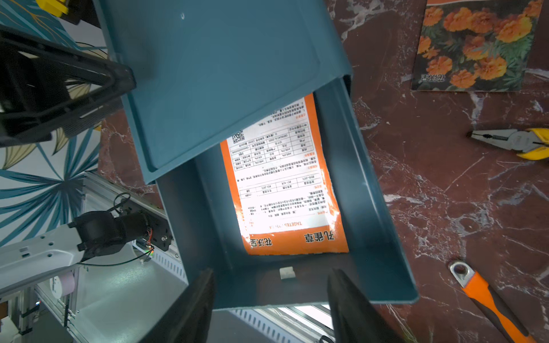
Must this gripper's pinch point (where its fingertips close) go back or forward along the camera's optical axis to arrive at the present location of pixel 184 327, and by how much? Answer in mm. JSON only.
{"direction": "back", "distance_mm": 31}

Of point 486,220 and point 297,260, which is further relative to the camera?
point 486,220

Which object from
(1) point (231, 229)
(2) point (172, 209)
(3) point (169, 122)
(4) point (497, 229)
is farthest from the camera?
(4) point (497, 229)

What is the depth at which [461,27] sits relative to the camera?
0.824 ft

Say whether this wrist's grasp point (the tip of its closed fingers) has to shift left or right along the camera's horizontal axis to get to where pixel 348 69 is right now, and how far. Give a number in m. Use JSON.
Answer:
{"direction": "right", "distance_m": 0.044}

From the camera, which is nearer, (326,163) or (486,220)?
(326,163)

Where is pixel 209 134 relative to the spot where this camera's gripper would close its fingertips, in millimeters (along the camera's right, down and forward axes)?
(-47, -76, 54)

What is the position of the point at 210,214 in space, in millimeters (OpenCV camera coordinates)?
(-71, 51, 230)

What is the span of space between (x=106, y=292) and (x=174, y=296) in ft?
1.02

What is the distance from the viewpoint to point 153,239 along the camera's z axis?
0.51 metres

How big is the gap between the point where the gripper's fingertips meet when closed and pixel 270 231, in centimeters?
10.8

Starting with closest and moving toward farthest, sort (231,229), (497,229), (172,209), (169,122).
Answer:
(169,122)
(172,209)
(231,229)
(497,229)

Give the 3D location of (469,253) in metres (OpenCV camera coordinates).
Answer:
(0.274, 0.108, 0.264)

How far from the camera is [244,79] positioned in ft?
0.45

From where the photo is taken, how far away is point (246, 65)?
5.30 inches

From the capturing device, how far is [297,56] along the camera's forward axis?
119 mm

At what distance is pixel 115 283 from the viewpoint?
597mm

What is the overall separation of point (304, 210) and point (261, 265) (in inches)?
3.14

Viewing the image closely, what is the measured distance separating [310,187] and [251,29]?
0.13 m

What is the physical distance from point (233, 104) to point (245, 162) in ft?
0.25

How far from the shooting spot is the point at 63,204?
2.002 feet

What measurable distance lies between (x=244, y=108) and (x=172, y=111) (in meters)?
0.07

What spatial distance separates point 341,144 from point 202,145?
119 millimetres

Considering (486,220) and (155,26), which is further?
(486,220)

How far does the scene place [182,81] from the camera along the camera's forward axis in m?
0.16

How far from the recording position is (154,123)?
172 mm

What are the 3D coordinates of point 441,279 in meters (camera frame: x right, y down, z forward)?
(0.248, 0.149, 0.278)
